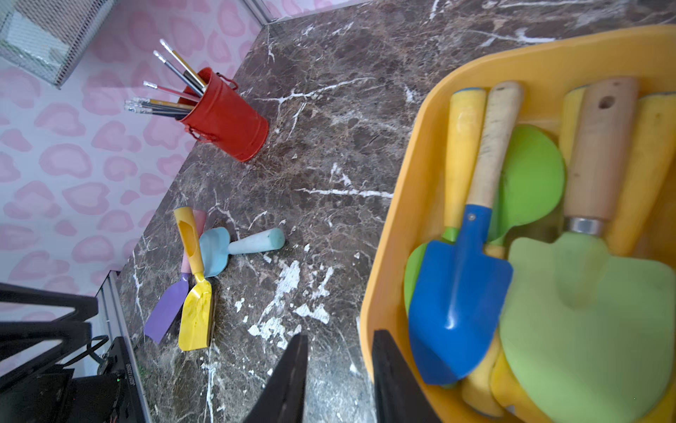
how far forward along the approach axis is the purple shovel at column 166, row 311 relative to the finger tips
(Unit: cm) Roughly 20.9 cm ahead of the tips.
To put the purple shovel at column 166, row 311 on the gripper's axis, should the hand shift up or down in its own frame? For pointing at the purple shovel at column 166, row 311, the required vertical shift in the gripper frame is down.
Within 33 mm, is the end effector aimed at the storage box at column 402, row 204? No
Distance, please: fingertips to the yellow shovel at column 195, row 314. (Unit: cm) About 35.9 cm from the yellow shovel at column 195, row 314.
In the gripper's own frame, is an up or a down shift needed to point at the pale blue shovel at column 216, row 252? To aim directly at the pale blue shovel at column 216, row 252, the end effector must shift, in its own frame, down.
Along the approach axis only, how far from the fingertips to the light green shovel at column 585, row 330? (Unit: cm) The light green shovel at column 585, row 330: 3.2 cm.
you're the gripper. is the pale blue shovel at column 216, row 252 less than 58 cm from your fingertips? Yes
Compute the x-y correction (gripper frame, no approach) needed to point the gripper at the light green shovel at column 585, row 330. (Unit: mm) You'd move 143 mm to the right and 29 mm down.
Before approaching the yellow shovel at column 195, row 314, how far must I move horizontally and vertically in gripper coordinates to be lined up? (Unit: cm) The sideways and vertical offset from the gripper's axis to the yellow shovel at column 195, row 314 is 21.7 cm to the left and 20.8 cm down.
